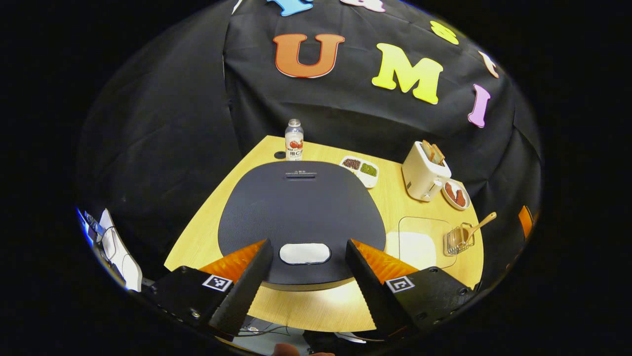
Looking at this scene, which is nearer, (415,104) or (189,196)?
(415,104)

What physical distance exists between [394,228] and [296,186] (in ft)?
1.19

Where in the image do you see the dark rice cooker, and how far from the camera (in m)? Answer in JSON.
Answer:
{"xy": [301, 207], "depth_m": 0.190}

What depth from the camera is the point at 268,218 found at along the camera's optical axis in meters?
0.17

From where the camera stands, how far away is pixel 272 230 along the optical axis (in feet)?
0.54

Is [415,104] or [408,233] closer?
[408,233]

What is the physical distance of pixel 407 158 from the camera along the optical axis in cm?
57.0

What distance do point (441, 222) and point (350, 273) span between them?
1.746 ft

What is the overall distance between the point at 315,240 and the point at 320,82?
697mm

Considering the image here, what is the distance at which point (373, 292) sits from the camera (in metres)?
0.07

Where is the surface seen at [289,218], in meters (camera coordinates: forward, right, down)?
(0.177, -0.030, 0.052)

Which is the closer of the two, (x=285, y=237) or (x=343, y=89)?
(x=285, y=237)

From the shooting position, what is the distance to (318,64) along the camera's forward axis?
50.6cm

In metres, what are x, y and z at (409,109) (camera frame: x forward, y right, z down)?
(0.580, 0.447, -0.377)

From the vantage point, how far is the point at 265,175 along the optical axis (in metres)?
0.23

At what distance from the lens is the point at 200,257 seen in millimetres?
264

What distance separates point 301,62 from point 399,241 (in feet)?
2.79

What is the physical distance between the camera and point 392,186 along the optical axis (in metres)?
0.55
